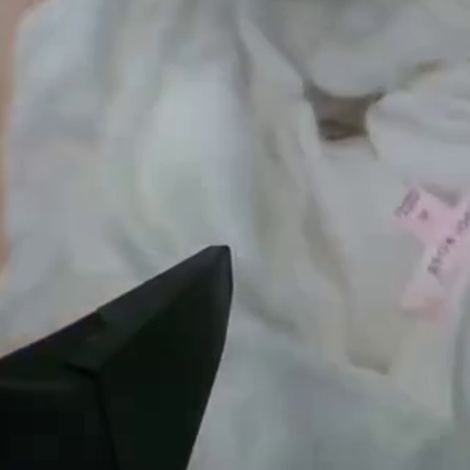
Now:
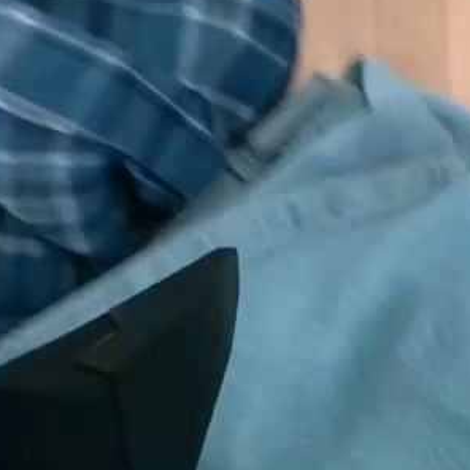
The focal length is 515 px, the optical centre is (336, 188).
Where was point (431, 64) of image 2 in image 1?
out of view
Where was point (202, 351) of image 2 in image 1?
on the gripper
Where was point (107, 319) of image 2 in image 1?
on the gripper
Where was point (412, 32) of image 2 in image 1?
out of view
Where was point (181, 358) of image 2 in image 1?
on the gripper
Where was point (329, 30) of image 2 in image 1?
out of view
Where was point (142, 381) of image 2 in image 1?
on the gripper
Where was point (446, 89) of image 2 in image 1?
out of view
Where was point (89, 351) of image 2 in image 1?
on the gripper
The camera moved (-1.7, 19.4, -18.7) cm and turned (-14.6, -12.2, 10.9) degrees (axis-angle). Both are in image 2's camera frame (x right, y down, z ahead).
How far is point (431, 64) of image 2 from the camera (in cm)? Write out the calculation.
Match in image 1: out of view, so can't triangulate
Depth by eye: about 31.8 cm
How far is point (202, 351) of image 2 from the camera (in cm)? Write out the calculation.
Match in image 1: it moves with the camera, so can't triangulate
Depth by eye: about 8.2 cm
